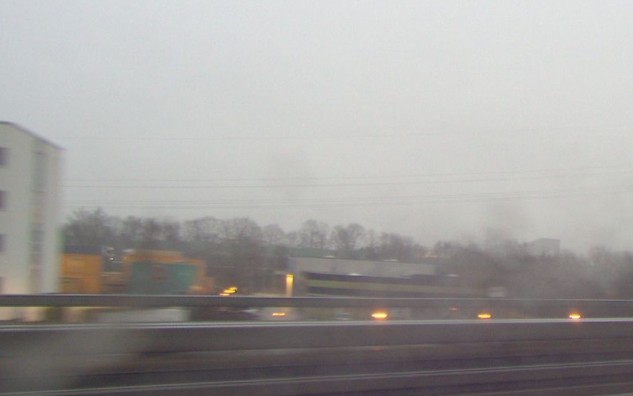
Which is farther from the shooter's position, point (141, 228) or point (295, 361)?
point (141, 228)

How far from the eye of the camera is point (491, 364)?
252 inches

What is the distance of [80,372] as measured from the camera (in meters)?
5.84

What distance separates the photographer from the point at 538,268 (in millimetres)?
51489

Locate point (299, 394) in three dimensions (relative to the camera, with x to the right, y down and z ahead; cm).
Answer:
(-14, 152, 570)

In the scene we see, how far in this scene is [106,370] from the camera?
5947mm

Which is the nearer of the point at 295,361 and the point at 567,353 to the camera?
the point at 295,361

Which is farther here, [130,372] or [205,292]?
[205,292]

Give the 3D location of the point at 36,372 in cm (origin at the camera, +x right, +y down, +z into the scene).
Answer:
(-211, 130, 580)

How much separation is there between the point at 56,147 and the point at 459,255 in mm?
40283

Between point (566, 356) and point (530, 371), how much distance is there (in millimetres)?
1145

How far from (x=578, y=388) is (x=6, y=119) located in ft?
205

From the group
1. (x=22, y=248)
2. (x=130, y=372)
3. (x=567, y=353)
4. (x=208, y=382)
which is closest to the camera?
(x=208, y=382)

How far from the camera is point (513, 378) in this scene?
6.43 m

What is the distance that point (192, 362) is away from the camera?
236 inches

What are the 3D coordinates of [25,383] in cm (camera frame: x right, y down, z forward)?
(-213, 134, 564)

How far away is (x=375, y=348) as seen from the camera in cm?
633

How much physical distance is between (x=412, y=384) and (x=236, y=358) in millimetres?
1530

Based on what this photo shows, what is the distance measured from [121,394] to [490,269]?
196 ft

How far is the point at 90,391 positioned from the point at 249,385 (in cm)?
111

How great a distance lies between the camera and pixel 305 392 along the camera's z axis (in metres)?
5.74

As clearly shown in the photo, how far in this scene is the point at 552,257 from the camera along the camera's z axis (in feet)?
171

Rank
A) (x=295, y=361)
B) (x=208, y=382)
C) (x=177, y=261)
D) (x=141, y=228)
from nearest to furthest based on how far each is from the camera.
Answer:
(x=208, y=382) < (x=295, y=361) < (x=141, y=228) < (x=177, y=261)
